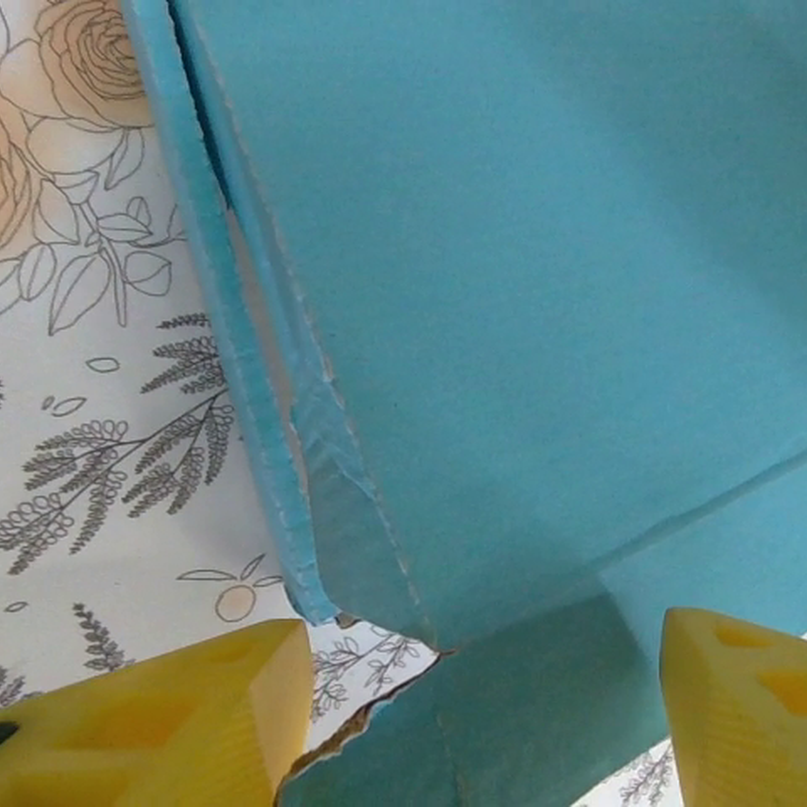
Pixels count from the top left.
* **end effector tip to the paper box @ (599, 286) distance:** 6 cm
